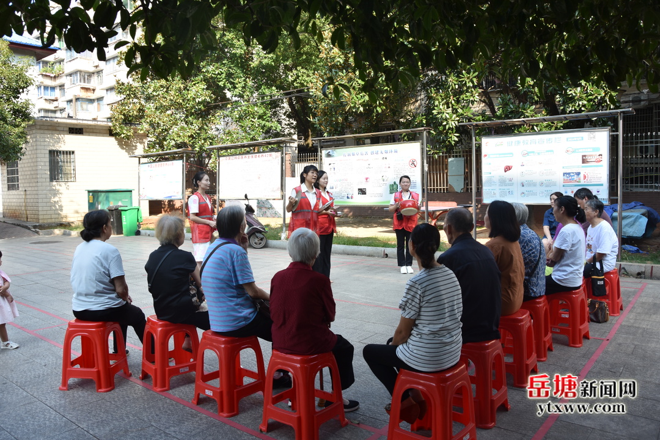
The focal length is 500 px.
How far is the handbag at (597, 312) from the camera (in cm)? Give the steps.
Opposite edges: (598, 300), (598, 322)
Real span: about 24.7 cm
Apparent span = 322 - 300 = 22 px
Distance = focal length * real span / apparent span = 500 * 24.7 / 22 = 561.4 cm
